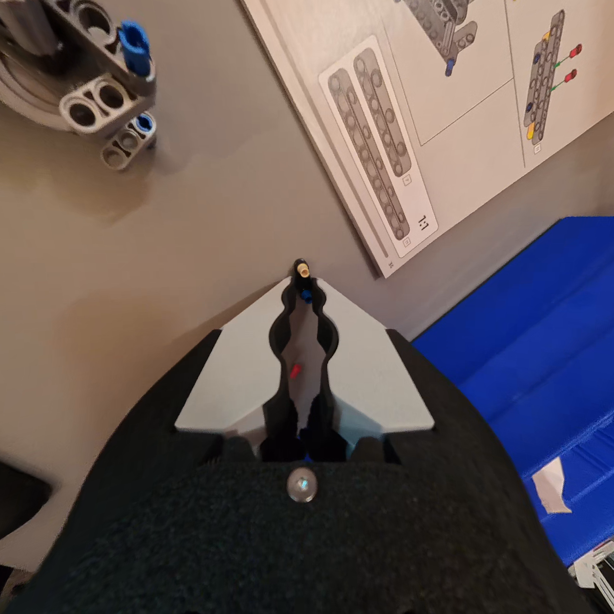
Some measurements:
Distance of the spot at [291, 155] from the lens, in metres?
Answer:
0.126 metres
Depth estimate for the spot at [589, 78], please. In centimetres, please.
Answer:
14.8 centimetres
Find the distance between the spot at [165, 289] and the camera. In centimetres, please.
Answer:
13.6 centimetres
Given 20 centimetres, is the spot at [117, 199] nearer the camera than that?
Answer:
yes
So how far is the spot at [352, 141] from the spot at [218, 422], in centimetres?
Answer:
13.7 centimetres
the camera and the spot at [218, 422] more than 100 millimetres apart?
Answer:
no
